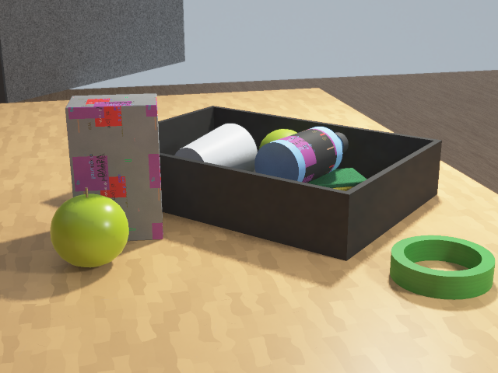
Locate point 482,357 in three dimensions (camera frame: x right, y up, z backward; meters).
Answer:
(0.189, -0.139, -0.581)

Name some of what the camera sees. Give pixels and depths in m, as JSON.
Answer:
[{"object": "box", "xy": [118, 156], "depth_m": 0.780}, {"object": "bottle", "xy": [302, 155], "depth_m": 0.832}]

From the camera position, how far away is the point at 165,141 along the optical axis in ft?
3.457

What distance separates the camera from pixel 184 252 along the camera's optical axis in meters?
0.782

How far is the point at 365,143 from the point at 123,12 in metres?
4.872

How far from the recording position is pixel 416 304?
66.8 cm

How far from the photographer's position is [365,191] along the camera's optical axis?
2.515 feet

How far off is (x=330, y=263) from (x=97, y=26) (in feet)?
16.077

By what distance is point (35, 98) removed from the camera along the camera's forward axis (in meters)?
4.871

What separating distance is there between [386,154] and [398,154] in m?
0.017

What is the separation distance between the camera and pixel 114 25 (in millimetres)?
5490

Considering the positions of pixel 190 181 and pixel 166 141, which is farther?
pixel 166 141

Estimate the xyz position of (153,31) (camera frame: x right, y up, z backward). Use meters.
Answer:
(-0.789, 1.285, -5.918)

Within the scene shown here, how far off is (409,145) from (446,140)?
9.689 ft

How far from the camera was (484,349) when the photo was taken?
593 millimetres

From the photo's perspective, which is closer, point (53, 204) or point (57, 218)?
point (57, 218)

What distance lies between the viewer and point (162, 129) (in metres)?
1.043

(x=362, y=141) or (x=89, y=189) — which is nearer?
(x=89, y=189)
